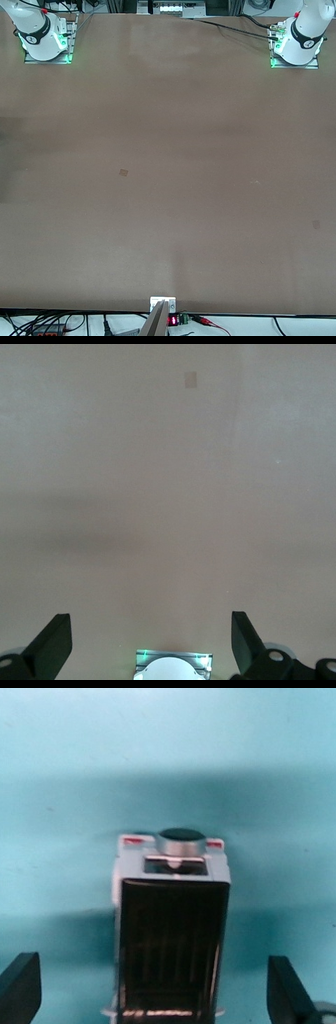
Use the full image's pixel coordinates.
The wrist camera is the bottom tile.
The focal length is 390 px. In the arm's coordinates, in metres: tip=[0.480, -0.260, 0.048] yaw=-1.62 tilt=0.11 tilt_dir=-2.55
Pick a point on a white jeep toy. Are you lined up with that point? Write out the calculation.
White jeep toy: at (169, 943)
Where the gripper would land: (157, 966)
Error right in the image ~ 0.005 m
Error up in the image ~ 0.012 m
Image right, in the arm's axes = (cos(yaw), sin(yaw)) = (cos(-1.62), sin(-1.62)) = (-0.049, -0.999)
Image up, in the arm's axes = (-sin(yaw), cos(yaw)) = (0.999, -0.049)
Move = error right * image right + error up * image up = 0.005 * (-0.049, -0.999) + 0.012 * (0.999, -0.049) = (0.012, -0.006) m
Target = tip + move = (0.480, -0.260) + (0.012, -0.006) = (0.492, -0.266) m
Length of the move = sqrt(0.012**2 + (-0.006)**2) = 0.013 m
Lined up (within 0.02 m)? 0.013 < 0.02, so yes
